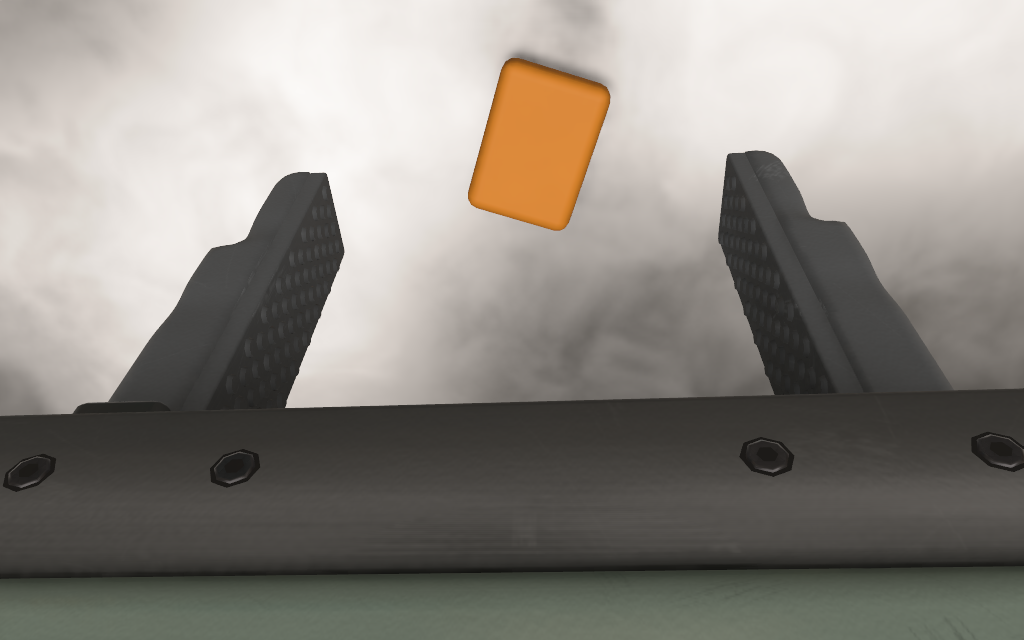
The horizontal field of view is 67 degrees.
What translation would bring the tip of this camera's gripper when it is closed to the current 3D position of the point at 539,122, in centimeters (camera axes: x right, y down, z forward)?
(0.9, -6.3, 17.6)

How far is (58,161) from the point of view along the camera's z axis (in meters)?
0.378

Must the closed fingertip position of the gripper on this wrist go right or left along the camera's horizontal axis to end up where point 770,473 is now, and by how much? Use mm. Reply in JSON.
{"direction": "right", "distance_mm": 20}

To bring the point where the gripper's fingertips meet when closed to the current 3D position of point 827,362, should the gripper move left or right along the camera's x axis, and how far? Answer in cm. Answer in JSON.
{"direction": "right", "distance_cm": 3.8}

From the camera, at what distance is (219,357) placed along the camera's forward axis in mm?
110

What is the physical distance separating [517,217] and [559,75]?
0.067 m

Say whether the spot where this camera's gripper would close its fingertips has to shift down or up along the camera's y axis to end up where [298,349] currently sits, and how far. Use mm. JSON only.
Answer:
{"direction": "down", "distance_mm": 30}

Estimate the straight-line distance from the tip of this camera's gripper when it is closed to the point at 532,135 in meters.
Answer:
0.188

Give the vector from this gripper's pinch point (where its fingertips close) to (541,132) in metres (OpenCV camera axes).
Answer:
(0.010, -0.059, 0.178)

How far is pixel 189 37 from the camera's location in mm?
347

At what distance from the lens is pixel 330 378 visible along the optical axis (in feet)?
1.409

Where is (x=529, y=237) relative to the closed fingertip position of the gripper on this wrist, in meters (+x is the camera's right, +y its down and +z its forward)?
(0.006, -0.017, 0.221)

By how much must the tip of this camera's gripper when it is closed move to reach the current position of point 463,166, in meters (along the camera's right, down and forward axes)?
(-0.026, -0.049, 0.206)

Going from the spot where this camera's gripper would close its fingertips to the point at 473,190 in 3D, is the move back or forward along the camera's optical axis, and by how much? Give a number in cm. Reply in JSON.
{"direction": "forward", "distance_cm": 19.4}

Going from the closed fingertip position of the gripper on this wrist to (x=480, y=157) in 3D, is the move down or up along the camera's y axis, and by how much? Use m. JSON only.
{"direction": "up", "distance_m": 0.050}

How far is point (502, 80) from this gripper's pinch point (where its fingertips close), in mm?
188

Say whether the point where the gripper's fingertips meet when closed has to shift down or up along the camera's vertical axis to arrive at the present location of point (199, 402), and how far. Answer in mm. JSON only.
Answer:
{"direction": "down", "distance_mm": 35}

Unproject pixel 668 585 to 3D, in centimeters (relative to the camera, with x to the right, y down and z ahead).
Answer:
(1.2, 2.1, 6.0)

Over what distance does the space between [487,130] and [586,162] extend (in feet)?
0.154

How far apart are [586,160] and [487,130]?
0.046 meters
